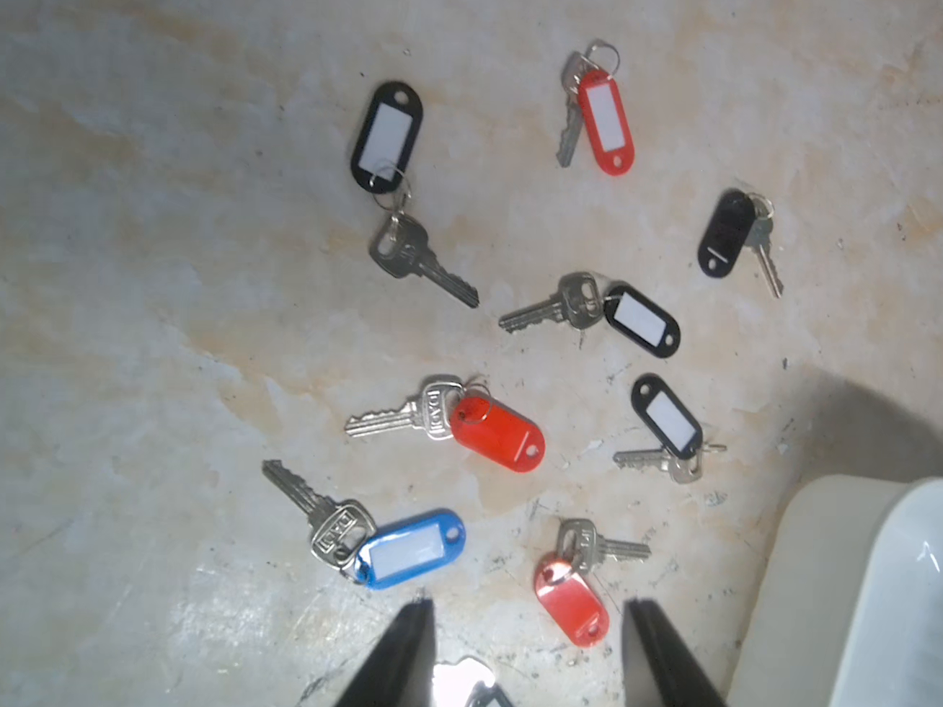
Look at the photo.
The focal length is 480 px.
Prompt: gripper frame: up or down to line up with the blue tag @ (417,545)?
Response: Down.

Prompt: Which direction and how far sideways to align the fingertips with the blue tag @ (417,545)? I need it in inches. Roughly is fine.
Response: 2 inches to the left.

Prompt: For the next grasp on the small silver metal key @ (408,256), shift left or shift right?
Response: Left.

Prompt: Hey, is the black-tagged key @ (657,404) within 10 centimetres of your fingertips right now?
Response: Nope.

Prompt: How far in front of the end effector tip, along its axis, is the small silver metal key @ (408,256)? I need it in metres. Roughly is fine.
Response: 0.15 metres.

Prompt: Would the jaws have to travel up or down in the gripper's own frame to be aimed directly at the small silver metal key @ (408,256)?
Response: Up.

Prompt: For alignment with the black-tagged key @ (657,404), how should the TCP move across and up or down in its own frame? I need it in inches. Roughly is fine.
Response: 2 inches to the right, 2 inches down.

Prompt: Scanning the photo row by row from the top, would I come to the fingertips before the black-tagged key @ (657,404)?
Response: Nope.

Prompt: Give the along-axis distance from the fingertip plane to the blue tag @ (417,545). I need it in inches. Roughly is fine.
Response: 4 inches.

